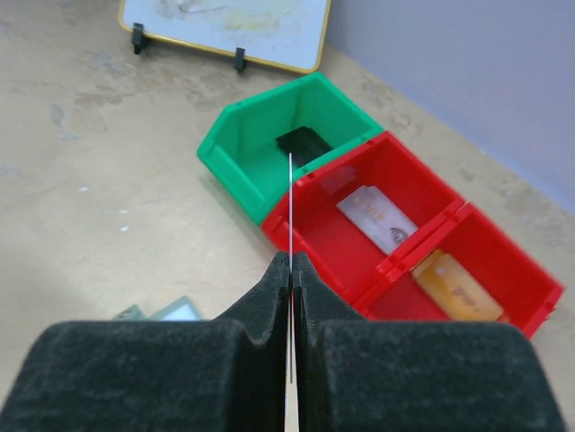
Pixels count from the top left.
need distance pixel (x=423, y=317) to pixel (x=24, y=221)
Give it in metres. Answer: 0.426
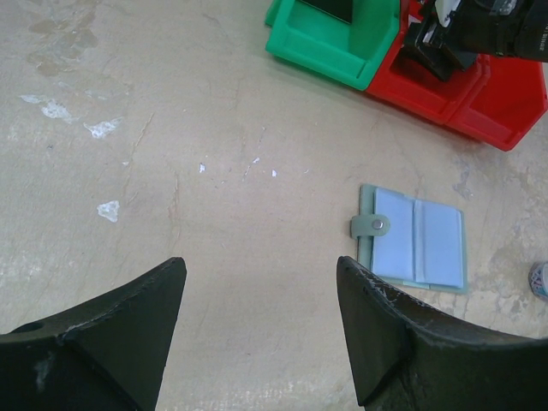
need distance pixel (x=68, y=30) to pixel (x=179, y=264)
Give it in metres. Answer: 0.267
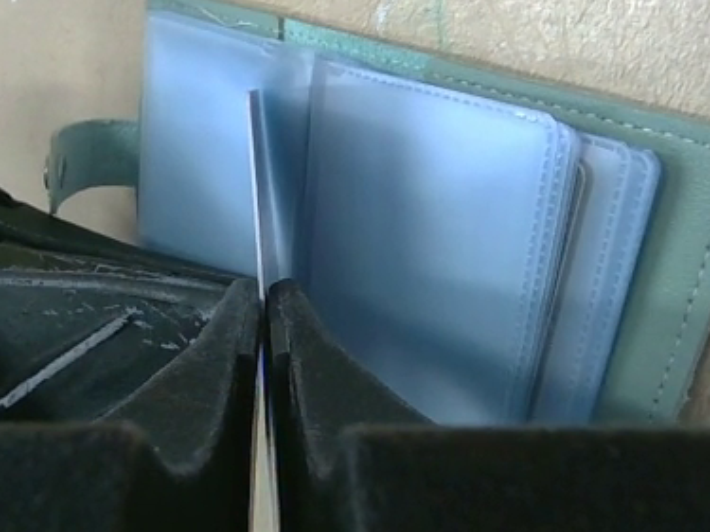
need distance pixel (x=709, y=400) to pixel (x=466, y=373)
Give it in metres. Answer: 0.039
